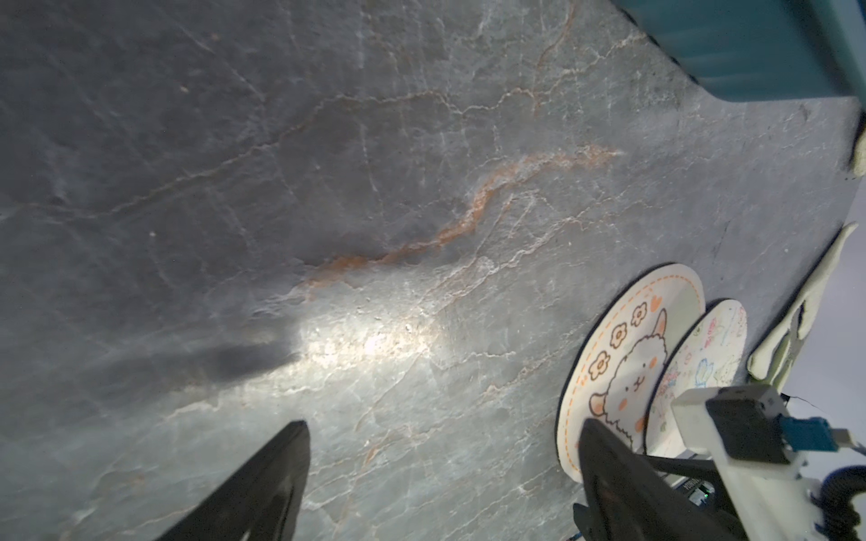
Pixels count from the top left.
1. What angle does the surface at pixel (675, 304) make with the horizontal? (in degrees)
roughly 2 degrees
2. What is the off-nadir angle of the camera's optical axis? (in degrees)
roughly 31 degrees
